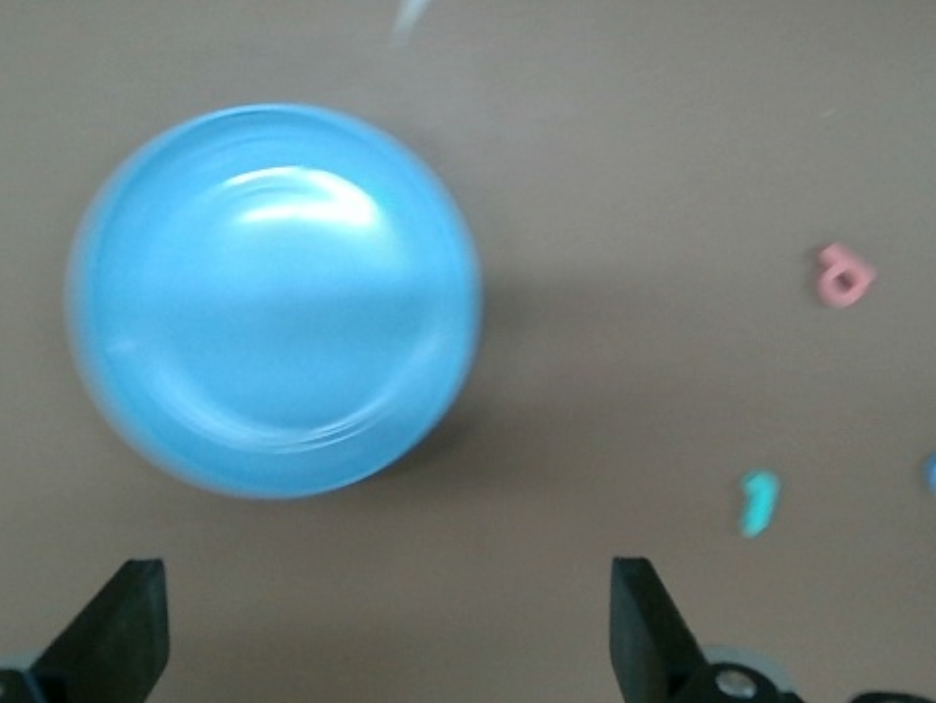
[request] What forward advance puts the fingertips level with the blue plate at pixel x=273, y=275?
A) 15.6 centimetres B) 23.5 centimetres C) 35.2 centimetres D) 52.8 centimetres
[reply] B) 23.5 centimetres
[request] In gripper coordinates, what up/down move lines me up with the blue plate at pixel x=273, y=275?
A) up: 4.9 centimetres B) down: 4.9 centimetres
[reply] A) up: 4.9 centimetres
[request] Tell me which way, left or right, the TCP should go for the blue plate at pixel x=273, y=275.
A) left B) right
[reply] A) left
